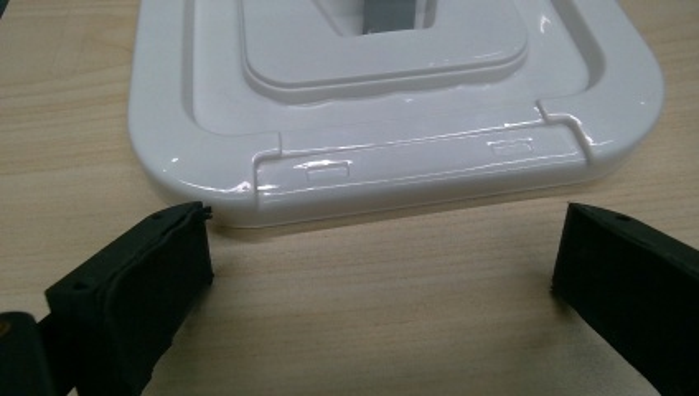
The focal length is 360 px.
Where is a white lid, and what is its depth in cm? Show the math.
Pixel: (394, 106)
Endpoints: (129, 113), (658, 113)
Size in pixels = 658 - 129 = 529 px
True size ≈ 16.3 cm
Depth = focal length · true size / size in pixels = 360 · 16.3 / 529 = 11.1 cm
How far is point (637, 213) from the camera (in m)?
0.11
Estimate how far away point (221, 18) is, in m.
0.13
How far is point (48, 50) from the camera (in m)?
0.14
